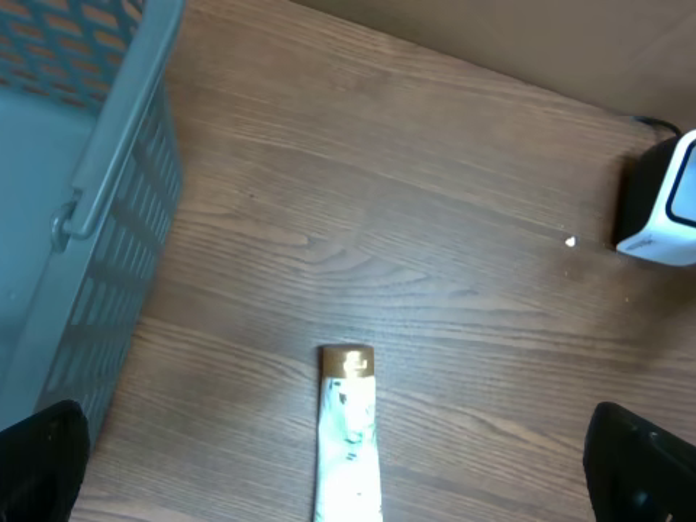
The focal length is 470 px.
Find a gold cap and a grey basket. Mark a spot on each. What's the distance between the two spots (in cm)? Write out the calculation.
Gold cap: at (345, 360), depth: about 43.0 cm
Grey basket: at (23, 158), depth: about 45.8 cm
Difference in the image plane: about 36.8 cm
Depth difference = 45.8 - 43.0 = 2.8 cm
Total distance = sqrt(difference in the image plane^2 + depth difference^2) = sqrt(36.8^2 + 2.8^2) = 36.9 cm
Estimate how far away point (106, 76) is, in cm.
38.8
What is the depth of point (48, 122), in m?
0.47
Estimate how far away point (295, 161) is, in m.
0.49
